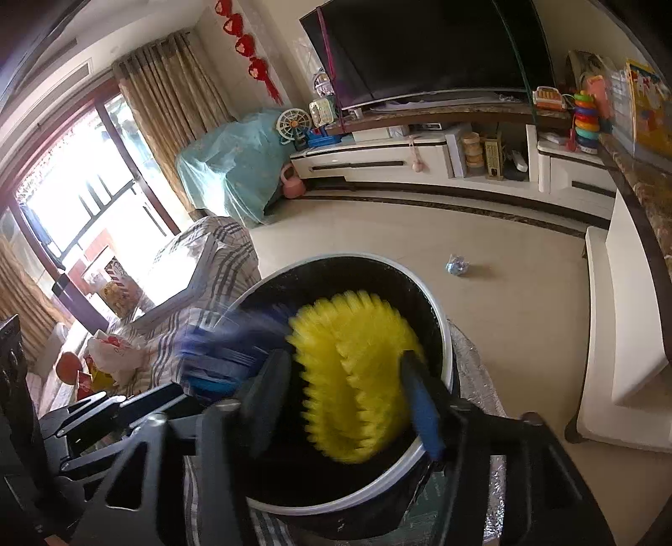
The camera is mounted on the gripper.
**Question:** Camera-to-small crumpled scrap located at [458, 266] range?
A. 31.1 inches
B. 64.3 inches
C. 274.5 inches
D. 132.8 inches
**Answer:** A

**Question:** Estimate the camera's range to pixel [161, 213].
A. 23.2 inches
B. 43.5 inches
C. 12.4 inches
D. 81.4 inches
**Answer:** D

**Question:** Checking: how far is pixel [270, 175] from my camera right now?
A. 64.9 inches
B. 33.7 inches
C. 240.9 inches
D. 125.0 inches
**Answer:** A

